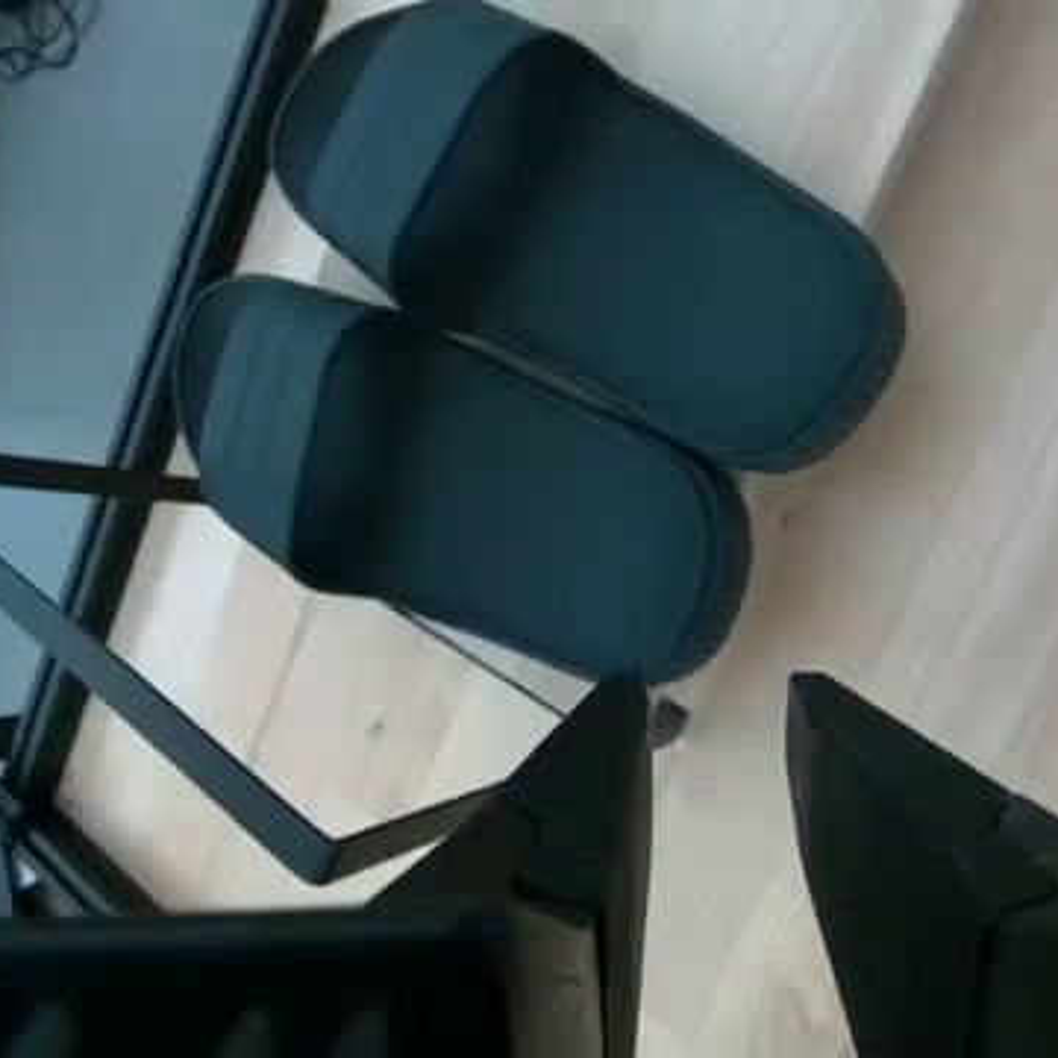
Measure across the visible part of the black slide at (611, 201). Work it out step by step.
Real span: about 8.3 cm
Edges: (515, 348), (671, 110)
Span in pixels = sqrt((671 - 515)^2 + (348 - 110)^2) = 285 px
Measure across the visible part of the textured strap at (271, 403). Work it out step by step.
Real span: about 7.5 cm
Edges: (232, 524), (304, 306)
Span in pixels = sqrt((304 - 232)^2 + (524 - 306)^2) = 230 px
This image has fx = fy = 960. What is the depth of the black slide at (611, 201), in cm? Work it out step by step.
Distance = focal length * real span / span in pixels = 960 * 8.3 / 285 = 28.0 cm
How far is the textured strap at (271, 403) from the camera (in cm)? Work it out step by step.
Distance = focal length * real span / span in pixels = 960 * 7.5 / 230 = 31.3 cm
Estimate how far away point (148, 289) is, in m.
1.768
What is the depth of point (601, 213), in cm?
28.2
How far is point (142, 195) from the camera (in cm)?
178.0
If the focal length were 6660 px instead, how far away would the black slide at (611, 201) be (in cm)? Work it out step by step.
Distance = focal length * real span / span in pixels = 6660 * 8.3 / 285 = 194.0 cm
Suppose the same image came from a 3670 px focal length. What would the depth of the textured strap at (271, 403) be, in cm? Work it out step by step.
Distance = focal length * real span / span in pixels = 3670 * 7.5 / 230 = 119.7 cm
